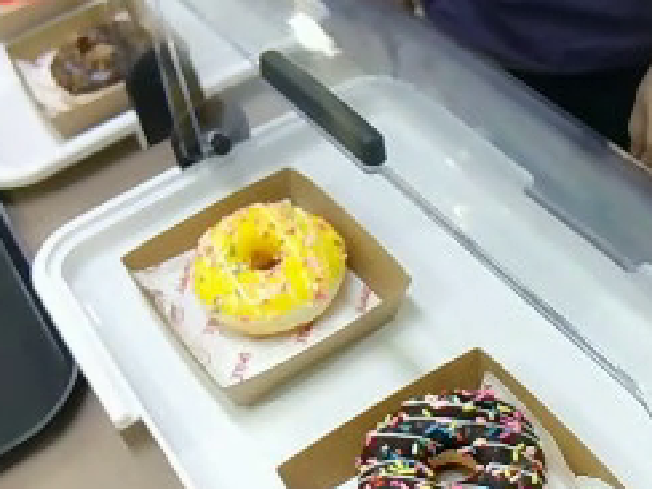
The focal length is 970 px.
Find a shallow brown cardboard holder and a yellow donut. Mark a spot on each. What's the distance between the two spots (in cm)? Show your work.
Shallow brown cardboard holder: pixel (380, 271), depth ≈ 57.5 cm
Yellow donut: pixel (273, 263), depth ≈ 59.0 cm
Offset across the image ≈ 6.7 cm
Depth offset = 59.0 − 57.5 = 1.5 cm
Straight-line distance = √(offset across the image² + depth offset²) = √(6.7² + 1.5²) = 6.9 cm
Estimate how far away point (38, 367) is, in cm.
57.8
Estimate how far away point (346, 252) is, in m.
0.588
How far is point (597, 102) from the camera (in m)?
0.831
